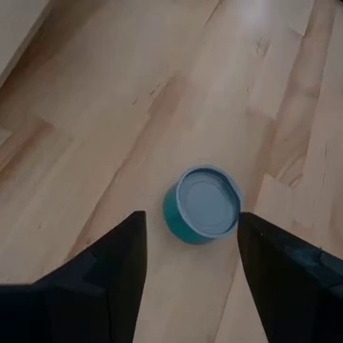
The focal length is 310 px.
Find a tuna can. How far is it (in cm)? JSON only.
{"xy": [204, 204], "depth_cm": 27.3}
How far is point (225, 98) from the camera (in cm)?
36.7
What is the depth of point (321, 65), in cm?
46.2
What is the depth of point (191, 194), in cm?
27.1
